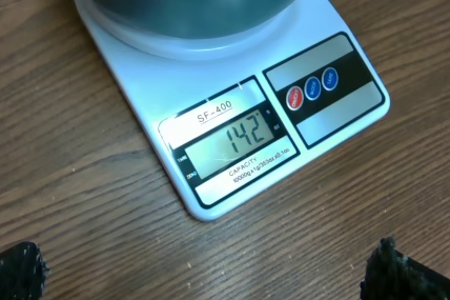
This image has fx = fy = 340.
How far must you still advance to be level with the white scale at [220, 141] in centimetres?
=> about 10.8 cm
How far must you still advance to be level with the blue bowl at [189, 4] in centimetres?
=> about 7.5 cm
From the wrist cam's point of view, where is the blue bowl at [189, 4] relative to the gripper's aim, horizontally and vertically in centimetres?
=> left: 0.8 cm, up: 6.1 cm
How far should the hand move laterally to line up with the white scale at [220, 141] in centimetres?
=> right: 0.6 cm
